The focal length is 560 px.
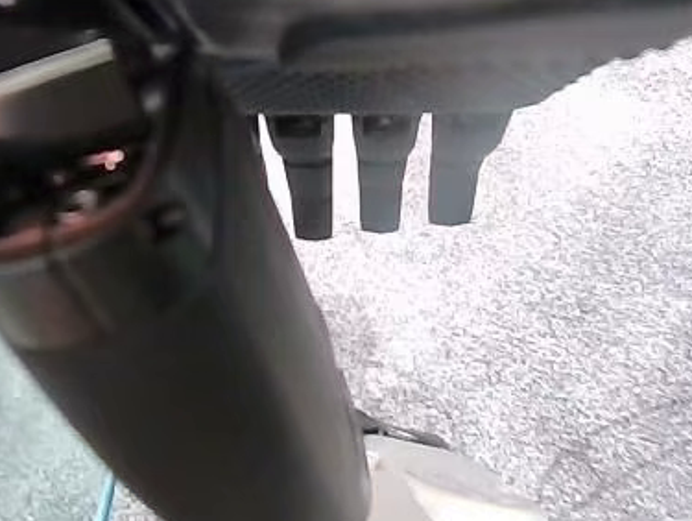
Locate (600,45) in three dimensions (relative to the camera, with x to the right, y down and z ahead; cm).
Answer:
(2.7, -2.3, 6.2)

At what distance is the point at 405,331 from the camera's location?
0.632 metres

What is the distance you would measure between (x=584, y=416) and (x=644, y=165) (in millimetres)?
304

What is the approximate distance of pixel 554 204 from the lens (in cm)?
66.4

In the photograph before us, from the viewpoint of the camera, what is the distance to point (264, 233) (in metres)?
0.075

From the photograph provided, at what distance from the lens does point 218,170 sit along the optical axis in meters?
0.066

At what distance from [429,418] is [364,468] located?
1.704 ft

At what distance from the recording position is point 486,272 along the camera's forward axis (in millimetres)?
645

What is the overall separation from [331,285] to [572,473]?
327 mm

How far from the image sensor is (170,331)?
0.215ft

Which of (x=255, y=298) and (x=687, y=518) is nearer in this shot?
(x=255, y=298)

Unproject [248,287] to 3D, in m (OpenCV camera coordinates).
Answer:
(-0.013, 0.003, 0.072)

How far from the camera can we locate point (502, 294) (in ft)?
2.099

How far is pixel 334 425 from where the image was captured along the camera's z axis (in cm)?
9.7

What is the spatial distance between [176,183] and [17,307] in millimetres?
22

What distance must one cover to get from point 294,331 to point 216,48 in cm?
4.1

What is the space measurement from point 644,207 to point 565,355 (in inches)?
7.88

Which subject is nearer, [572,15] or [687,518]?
[572,15]

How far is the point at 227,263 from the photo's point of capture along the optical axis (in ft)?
0.223

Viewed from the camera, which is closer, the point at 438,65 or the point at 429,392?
the point at 438,65

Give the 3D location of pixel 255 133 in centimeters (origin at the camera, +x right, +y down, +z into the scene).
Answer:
(-1.4, -2.0, 8.8)
